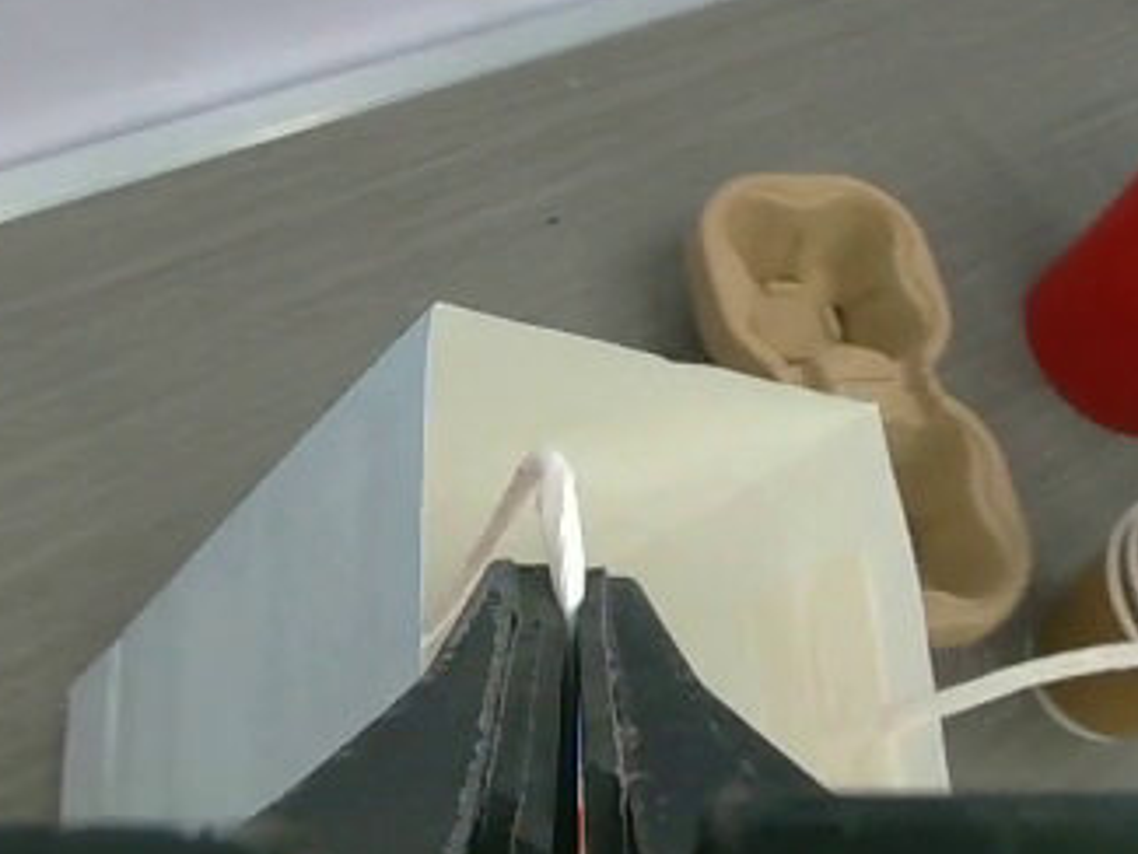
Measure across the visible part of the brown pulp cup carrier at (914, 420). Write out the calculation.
Physical span ≈ 20.4 cm
Edge pixels: (729, 182), (1030, 569)
Span in the image = √((1030 - 729)² + (569 - 182)²) = 490 px
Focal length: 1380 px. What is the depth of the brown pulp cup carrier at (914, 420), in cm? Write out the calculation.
Depth = focal length × physical span / span in the image = 1380 × 20.4 / 490 = 57.5 cm
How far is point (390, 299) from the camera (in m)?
0.603
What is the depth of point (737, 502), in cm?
29.5
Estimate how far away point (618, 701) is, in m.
0.103
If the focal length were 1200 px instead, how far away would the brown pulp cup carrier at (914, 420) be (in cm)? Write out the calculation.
Depth = focal length × physical span / span in the image = 1200 × 20.4 / 490 = 50.0 cm
